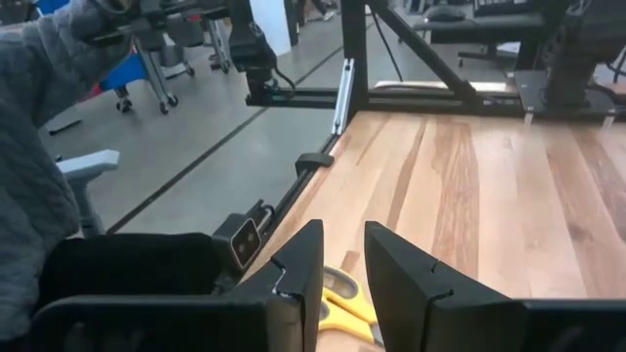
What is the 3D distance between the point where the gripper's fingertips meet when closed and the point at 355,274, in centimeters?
24.0

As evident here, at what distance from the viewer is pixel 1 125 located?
0.370m

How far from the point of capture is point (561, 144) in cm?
47.5

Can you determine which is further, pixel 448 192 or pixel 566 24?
pixel 566 24

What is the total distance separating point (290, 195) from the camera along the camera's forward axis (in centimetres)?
45.9

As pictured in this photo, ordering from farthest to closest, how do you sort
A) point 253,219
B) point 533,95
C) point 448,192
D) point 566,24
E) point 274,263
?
point 533,95 → point 566,24 → point 448,192 → point 253,219 → point 274,263

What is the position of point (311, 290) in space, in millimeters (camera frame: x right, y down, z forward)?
(-1, 25, 69)

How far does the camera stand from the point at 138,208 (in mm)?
1920

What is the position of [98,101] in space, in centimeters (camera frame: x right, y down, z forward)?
(-263.8, -93.7, 384.9)

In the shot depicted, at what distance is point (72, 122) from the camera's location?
3.268 meters

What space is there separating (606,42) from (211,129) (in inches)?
104.53

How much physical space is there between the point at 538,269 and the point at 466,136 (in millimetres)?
276

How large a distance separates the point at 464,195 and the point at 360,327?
23.1 centimetres

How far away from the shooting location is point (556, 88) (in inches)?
20.51

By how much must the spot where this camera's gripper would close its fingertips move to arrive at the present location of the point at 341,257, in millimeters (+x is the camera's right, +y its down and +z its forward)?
(21, 70, 243)

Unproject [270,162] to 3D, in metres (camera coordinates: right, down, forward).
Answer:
(-0.296, -0.102, 2.172)

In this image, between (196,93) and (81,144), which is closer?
(81,144)

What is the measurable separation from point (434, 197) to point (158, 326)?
41.8cm

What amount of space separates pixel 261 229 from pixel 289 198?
87 millimetres

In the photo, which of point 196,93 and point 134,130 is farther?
point 196,93

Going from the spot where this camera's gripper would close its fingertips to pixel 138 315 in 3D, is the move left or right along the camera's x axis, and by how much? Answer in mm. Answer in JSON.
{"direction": "left", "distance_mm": 30}

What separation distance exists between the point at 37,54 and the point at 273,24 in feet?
12.805

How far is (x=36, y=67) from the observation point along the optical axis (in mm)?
402

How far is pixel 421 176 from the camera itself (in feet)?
1.498

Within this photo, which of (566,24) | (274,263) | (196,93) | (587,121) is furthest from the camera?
(196,93)

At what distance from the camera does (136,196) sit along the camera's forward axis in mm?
2036

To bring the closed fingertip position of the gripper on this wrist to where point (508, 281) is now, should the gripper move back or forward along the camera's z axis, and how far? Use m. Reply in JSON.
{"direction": "forward", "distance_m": 0.192}
